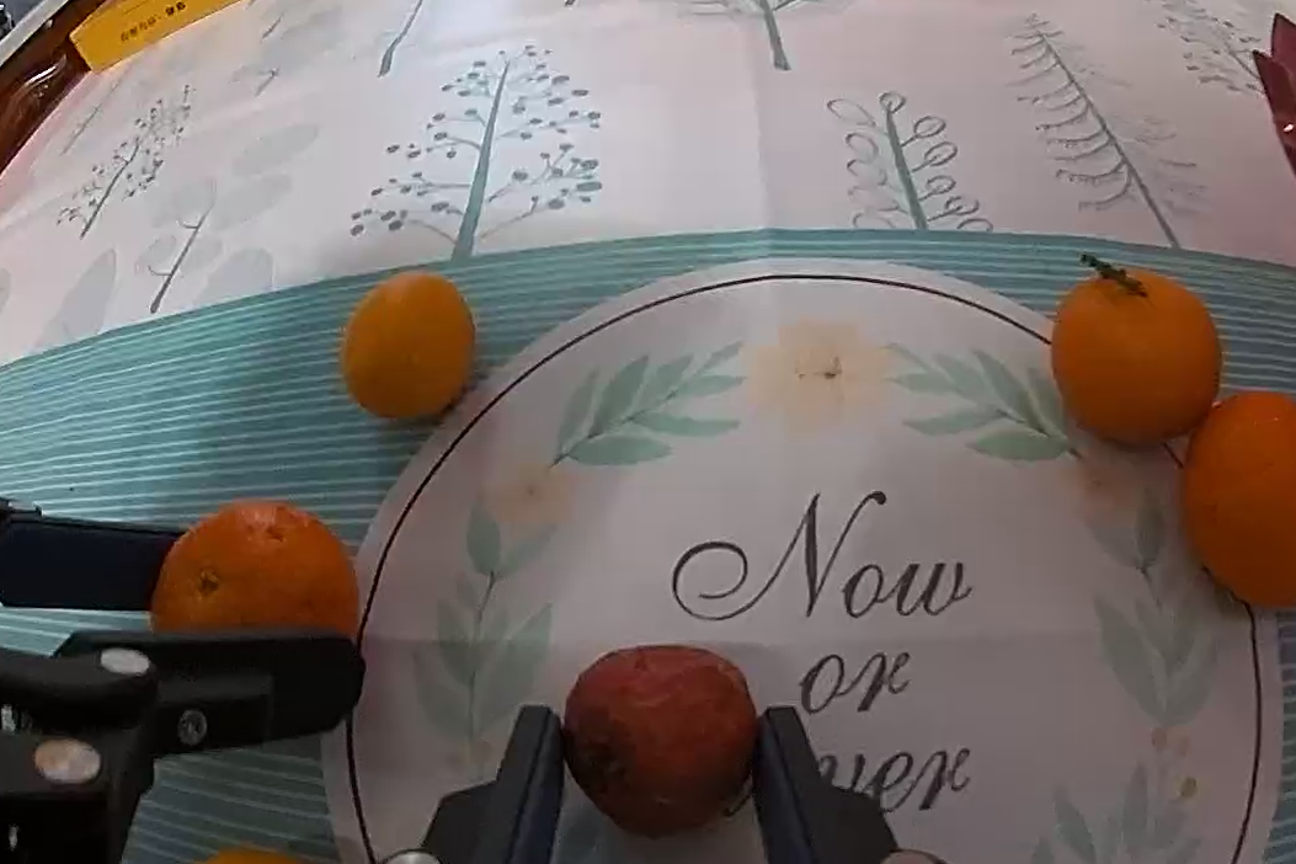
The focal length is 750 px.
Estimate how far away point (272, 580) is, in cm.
12.7
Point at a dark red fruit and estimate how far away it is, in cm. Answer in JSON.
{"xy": [661, 737], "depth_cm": 10.5}
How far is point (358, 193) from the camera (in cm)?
22.6
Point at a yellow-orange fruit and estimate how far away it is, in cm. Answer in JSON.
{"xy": [406, 344], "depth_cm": 15.7}
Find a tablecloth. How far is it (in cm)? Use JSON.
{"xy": [654, 92], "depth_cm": 22.5}
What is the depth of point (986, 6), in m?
0.24
